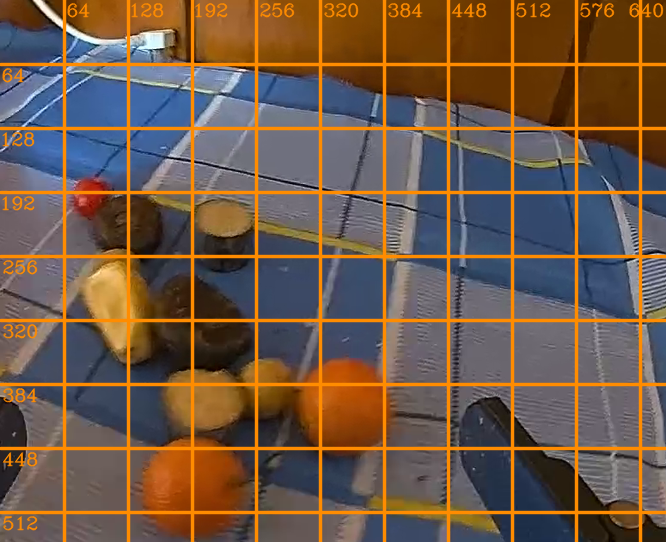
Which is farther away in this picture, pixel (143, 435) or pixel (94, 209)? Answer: Pixel (94, 209)
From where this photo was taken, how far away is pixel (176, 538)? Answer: 7.1 in
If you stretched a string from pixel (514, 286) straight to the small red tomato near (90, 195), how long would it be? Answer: 10.5 in
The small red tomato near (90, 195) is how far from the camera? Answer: 11.5 in
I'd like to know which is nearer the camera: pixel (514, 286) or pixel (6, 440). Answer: Pixel (6, 440)
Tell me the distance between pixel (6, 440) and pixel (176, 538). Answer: 4.7 in
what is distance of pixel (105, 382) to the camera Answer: 8.9 in
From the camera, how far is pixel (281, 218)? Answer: 13.0 in
